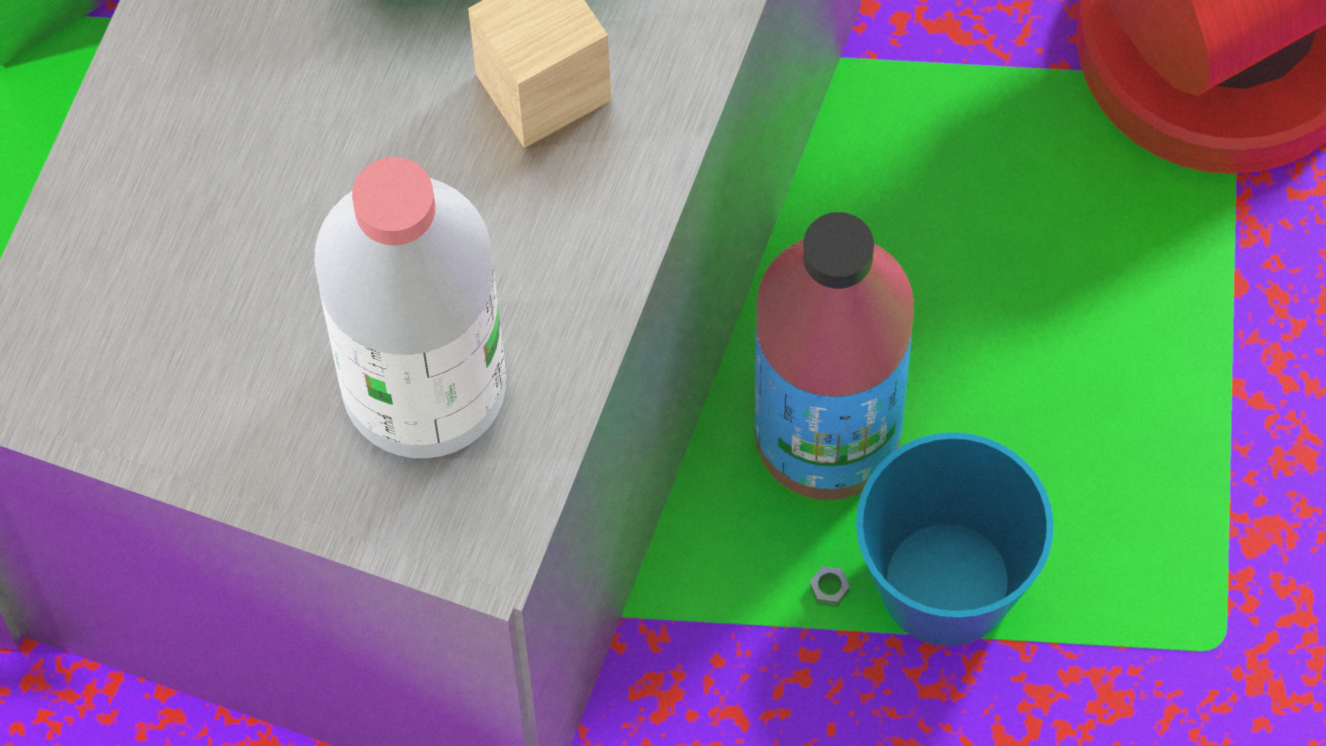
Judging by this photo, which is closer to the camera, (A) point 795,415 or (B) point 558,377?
(B) point 558,377

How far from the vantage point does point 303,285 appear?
6.022 ft

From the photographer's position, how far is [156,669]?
2.034m

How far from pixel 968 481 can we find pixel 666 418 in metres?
0.147

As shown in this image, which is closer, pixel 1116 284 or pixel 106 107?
pixel 106 107

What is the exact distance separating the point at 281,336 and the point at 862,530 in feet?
1.012

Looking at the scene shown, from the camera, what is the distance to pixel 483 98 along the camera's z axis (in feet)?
6.124

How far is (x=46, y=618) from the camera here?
2022mm

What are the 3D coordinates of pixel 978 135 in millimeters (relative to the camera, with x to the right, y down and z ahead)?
(152, -114, 2155)

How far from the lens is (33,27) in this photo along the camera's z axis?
7.092 ft

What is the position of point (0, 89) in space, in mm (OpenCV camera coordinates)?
(-321, -137, 2171)

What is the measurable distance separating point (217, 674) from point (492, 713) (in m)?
0.162

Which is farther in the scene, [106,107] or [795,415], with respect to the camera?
[795,415]

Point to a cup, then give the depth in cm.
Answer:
(953, 535), 207.3 cm

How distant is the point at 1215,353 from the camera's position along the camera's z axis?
2.110 m

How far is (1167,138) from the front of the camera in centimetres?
212.3

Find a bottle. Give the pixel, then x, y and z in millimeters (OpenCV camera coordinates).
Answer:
(831, 359), at (73, -6, 1938)

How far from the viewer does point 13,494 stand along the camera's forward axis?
1865 mm

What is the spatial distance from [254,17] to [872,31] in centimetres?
40.3
